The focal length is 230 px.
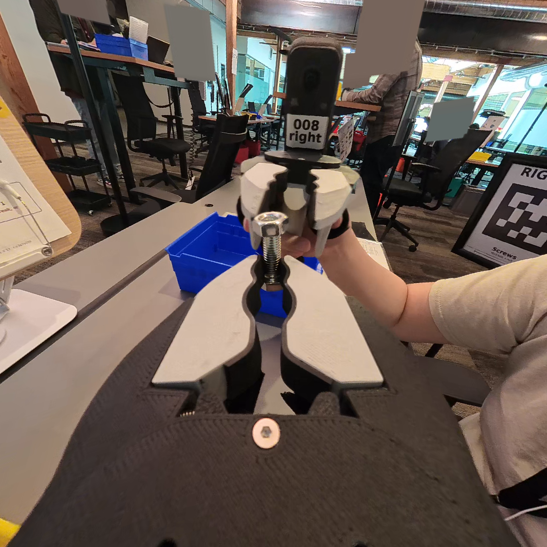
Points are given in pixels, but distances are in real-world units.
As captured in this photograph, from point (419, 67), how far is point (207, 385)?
2468mm

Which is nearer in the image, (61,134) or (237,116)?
(237,116)

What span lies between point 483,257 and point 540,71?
717.1 cm

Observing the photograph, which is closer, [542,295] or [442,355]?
[542,295]

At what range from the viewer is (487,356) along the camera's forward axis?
53.21 inches

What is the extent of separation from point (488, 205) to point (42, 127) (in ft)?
9.233

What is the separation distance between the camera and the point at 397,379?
6.4cm

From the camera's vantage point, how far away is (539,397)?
0.261 meters

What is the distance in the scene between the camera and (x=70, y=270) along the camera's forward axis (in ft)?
1.609

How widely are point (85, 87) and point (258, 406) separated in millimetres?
2055

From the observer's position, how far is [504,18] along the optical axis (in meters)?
3.854

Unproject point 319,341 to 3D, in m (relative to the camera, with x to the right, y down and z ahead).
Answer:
(0.015, 0.022, 0.076)

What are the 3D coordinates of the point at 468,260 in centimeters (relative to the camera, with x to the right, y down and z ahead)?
(199.8, -13.0, 235.1)

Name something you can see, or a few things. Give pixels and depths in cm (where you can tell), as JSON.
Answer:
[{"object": "grey table", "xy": [89, 310], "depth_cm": 41.2}, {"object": "silver hex bolt", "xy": [271, 245], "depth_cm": 12.1}, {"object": "nut", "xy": [271, 278], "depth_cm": 13.0}, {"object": "blue bin", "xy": [213, 257]}]

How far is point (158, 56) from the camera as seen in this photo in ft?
6.899

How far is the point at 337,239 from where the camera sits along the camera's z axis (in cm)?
30.3

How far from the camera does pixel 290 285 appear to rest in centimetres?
10.1
